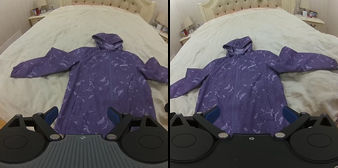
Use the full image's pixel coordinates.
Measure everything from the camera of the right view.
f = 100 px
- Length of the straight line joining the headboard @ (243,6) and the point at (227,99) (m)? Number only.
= 1.706
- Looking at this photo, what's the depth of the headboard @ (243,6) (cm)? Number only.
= 131.3
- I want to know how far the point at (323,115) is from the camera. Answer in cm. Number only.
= 7.8
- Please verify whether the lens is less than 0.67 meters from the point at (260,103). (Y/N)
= Y
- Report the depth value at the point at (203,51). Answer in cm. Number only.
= 77.5
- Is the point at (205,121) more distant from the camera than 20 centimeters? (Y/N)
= N
